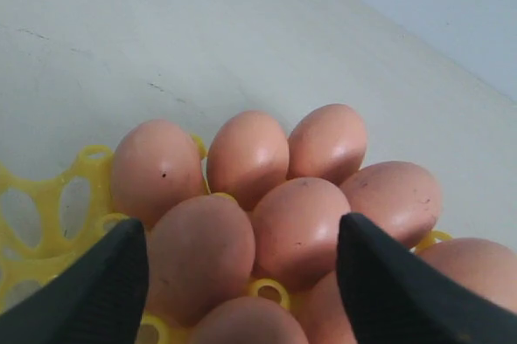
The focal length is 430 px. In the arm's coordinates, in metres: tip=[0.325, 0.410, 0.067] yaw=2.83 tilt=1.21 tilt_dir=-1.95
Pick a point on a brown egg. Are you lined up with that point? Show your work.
Brown egg: pixel (248, 154)
Where the gripper would land if it went straight down: (221, 300)
Gap right in the picture ≈ 0.012 m
Gap up in the picture ≈ 0.079 m
Picture right, in the arm's axes = (cos(yaw), sin(yaw)) = (cos(2.83), sin(2.83)) = (-0.952, 0.307)
Picture up, in the arm's axes = (-sin(yaw), cos(yaw)) = (-0.307, -0.952)
Move = gap right * picture right + gap up * picture up = 0.012 * (-0.952, 0.307) + 0.079 * (-0.307, -0.952) = (-0.036, -0.072) m
Goal = tip + move = (0.325, 0.410) + (-0.036, -0.072) = (0.289, 0.338) m
Distance to move = sqrt((-0.036)^2 + (-0.072)^2) = 0.080 m
Lined up (within 0.02 m)? 0.080 >= 0.02, so no
